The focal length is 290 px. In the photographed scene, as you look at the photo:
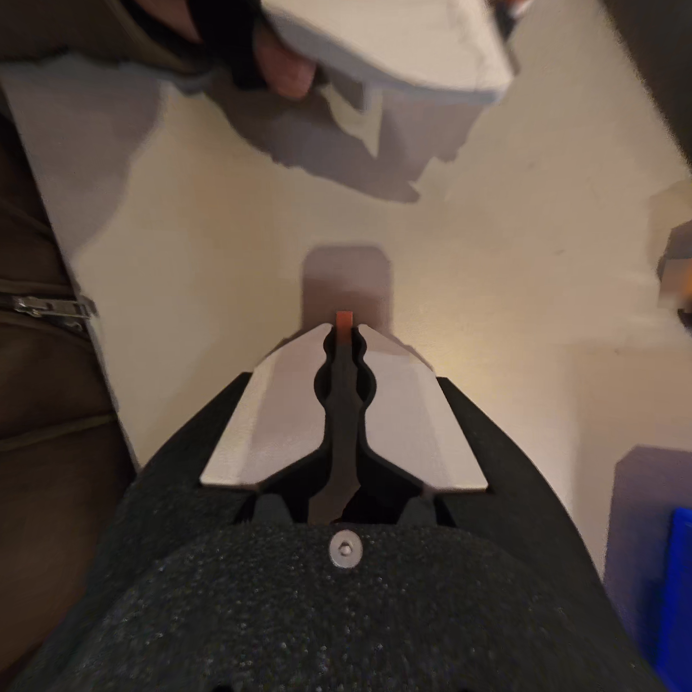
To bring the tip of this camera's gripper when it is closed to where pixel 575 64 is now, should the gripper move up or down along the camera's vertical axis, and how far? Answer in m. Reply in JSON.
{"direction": "up", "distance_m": 0.123}

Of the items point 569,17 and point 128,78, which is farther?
point 128,78

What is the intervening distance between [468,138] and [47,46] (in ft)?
0.79

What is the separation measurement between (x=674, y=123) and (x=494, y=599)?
20.5 centimetres

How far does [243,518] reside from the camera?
60 mm

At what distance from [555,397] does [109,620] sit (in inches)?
6.75

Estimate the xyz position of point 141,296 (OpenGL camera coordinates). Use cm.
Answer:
(-12.6, 3.1, -17.9)

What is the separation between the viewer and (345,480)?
0.533ft

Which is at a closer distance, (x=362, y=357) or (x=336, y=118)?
(x=362, y=357)

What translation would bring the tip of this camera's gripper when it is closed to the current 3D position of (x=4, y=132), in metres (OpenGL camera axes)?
(-0.222, 0.131, -0.045)

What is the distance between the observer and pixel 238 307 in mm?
169

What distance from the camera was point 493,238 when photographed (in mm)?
145

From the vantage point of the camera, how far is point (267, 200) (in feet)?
0.54

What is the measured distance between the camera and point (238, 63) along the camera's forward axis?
90mm

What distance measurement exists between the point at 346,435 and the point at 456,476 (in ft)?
0.33

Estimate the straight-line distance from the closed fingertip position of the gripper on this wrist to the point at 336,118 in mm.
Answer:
114

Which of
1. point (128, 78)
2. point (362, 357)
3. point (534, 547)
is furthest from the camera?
point (128, 78)

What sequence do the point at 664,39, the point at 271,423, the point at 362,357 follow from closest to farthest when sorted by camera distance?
1. the point at 271,423
2. the point at 362,357
3. the point at 664,39

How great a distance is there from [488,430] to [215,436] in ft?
0.23

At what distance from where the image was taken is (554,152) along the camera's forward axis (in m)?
0.14

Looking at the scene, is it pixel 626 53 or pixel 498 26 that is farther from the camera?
pixel 626 53

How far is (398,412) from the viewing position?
0.270ft

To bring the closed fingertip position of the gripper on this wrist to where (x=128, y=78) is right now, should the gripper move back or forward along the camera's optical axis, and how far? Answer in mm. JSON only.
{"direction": "forward", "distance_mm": 29}

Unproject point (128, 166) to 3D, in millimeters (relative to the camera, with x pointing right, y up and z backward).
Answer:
(-132, 109, -177)

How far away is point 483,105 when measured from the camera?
0.469ft

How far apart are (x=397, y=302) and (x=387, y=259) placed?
0.02 metres

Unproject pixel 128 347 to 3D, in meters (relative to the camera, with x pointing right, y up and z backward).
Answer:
(-0.136, -0.001, -0.182)
